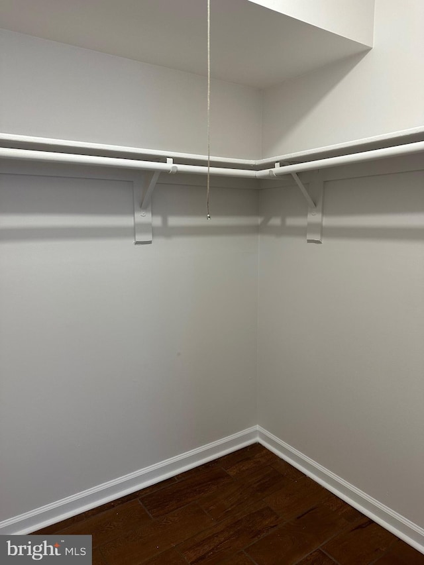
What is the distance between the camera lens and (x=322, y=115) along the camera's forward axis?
186cm

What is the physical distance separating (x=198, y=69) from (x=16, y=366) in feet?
5.03

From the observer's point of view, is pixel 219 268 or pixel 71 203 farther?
pixel 219 268

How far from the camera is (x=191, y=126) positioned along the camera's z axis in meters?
1.95

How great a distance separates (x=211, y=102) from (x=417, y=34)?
3.01 feet

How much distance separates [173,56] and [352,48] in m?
0.73

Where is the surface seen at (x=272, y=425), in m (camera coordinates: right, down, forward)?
(0.35, 0.82, 2.33)

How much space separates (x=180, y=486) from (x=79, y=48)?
2.02 metres

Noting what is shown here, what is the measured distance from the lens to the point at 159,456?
81.4 inches

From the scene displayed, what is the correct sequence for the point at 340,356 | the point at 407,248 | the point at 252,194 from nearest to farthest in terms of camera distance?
the point at 407,248
the point at 340,356
the point at 252,194

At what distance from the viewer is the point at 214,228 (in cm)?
212

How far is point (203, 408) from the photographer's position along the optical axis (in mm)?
2197

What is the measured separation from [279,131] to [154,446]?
68.2 inches

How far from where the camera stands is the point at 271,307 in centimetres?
225

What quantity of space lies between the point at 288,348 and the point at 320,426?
416mm

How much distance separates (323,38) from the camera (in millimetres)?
1552

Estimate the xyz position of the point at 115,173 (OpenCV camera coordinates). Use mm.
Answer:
(-417, -473, 1757)

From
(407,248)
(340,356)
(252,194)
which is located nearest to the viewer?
(407,248)

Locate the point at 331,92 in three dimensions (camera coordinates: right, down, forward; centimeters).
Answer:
(53, -85, 181)

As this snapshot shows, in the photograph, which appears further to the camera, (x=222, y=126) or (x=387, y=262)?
(x=222, y=126)

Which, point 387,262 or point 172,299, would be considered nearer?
point 387,262

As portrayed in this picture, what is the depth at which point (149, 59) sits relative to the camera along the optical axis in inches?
69.1

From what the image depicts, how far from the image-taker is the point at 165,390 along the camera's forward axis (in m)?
2.05
